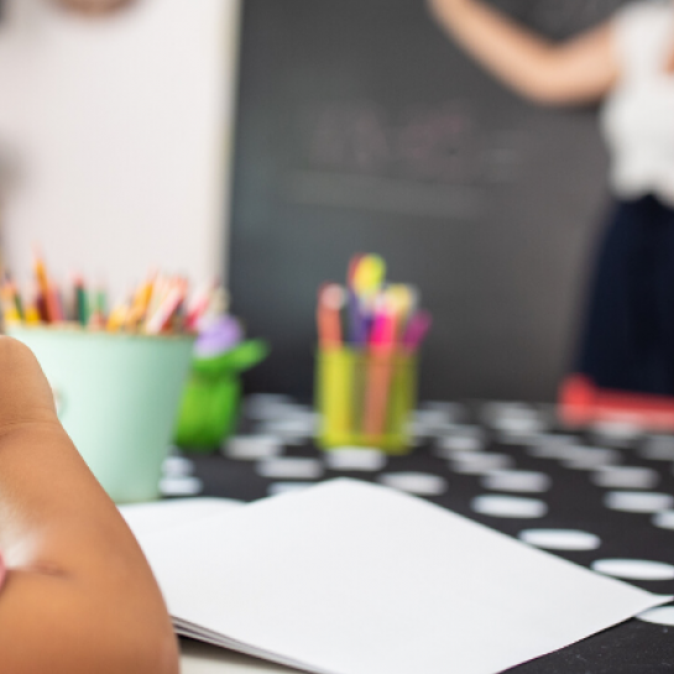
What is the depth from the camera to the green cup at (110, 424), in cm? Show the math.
Edge pixels: (14, 338), (192, 338)
Real size across the view ≈ 11.6 cm
Apparent size = 192 - 14 = 178 px
Focal length ≈ 1290 px
Distance from the camera = focal length * real size / apparent size = 1290 * 11.6 / 178 = 84.1 cm
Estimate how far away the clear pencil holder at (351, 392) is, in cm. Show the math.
Edge pixels: (366, 348), (366, 446)
Real size across the view ≈ 9.3 cm
Apparent size = 446 - 348 = 98 px
Distance from the camera = focal length * real size / apparent size = 1290 * 9.3 / 98 = 122.4 cm
